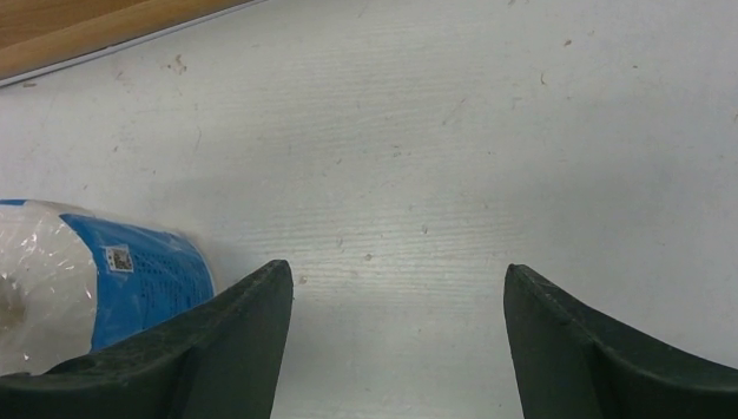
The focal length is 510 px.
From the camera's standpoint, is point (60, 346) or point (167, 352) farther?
point (60, 346)

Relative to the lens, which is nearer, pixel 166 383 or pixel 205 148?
pixel 166 383

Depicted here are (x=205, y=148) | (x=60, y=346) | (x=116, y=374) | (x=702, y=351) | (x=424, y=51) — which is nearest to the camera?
(x=116, y=374)

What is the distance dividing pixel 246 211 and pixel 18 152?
0.641 ft

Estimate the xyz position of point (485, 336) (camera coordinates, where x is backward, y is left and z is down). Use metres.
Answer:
(-0.285, -0.066, 0.072)

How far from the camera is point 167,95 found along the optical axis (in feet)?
1.229

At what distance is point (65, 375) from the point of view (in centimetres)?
7.0

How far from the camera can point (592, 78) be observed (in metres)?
0.300

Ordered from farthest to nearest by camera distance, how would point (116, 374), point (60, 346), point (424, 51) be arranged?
1. point (424, 51)
2. point (60, 346)
3. point (116, 374)

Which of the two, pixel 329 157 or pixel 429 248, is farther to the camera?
pixel 329 157

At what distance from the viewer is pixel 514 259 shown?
0.950 ft

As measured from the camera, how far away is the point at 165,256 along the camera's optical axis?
0.946ft

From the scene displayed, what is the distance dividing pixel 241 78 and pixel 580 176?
23.5 cm

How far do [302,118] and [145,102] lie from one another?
122 millimetres

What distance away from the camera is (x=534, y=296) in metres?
0.113

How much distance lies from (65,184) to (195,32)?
0.470ft

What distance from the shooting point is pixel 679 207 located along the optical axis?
0.893 feet

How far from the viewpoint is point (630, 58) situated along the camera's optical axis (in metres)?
0.297

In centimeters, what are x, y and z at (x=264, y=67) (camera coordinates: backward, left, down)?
(-35.9, 7.1, -9.8)

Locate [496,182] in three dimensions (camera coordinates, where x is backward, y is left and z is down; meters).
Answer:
(-0.302, -0.077, -0.016)

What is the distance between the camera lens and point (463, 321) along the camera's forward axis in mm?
290

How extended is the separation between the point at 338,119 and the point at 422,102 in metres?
0.056

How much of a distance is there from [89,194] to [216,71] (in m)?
0.124
